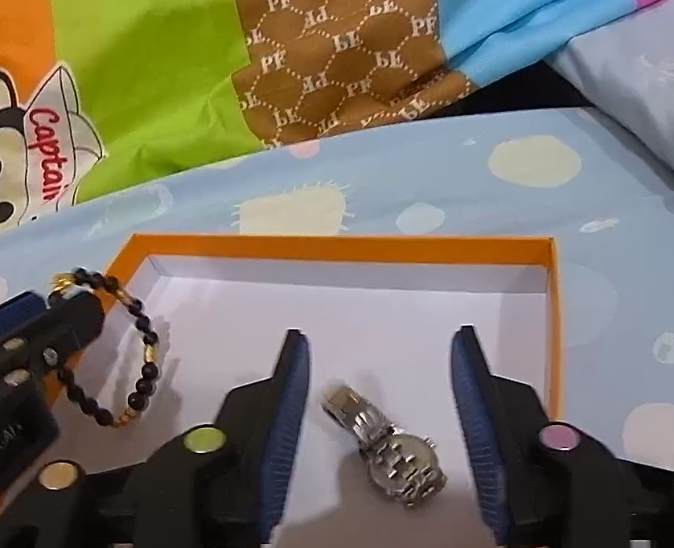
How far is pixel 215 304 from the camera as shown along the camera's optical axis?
0.240 metres

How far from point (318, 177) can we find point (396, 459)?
17.8cm

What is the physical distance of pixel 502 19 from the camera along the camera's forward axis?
0.285m

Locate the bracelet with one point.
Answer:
[149,366]

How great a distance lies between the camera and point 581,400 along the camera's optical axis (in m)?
0.158

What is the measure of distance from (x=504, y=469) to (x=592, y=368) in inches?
4.61

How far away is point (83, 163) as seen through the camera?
35.6 cm

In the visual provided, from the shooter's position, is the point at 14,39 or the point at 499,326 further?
the point at 14,39

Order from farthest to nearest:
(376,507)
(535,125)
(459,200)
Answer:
(535,125), (459,200), (376,507)

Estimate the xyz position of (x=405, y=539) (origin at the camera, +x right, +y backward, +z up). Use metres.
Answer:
(0.020, -0.145, -0.087)

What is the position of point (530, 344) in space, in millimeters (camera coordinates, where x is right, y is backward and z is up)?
(74, -180, -28)

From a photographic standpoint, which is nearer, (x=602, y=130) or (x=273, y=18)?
(x=602, y=130)

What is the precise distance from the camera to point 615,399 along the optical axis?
154 millimetres

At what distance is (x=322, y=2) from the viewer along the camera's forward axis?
1.014 feet

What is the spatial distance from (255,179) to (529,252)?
0.177 meters

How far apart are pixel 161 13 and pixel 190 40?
3.1 centimetres

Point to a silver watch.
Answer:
(396, 454)

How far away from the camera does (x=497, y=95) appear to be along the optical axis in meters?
0.309

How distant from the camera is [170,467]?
7.1 centimetres
